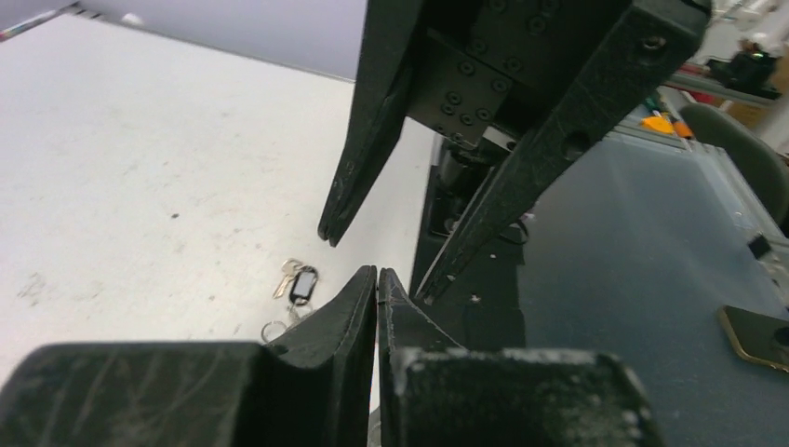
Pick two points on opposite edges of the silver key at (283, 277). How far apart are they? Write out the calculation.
True span ≈ 4.4 cm
Edge pixels: (274, 291), (297, 260)
Apparent span = sqrt((297 - 274)^2 + (291 - 260)^2) = 39 px
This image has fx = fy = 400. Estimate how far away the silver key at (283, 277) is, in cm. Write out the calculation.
Distance from the camera = focal length * true span / apparent span = 400 * 4.4 / 39 = 45.1 cm
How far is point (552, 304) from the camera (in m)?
0.470
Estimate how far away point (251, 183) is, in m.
0.516
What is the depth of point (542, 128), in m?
0.132
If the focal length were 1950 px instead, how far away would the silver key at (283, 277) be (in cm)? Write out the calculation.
Distance from the camera = focal length * true span / apparent span = 1950 * 4.4 / 39 = 220.0 cm
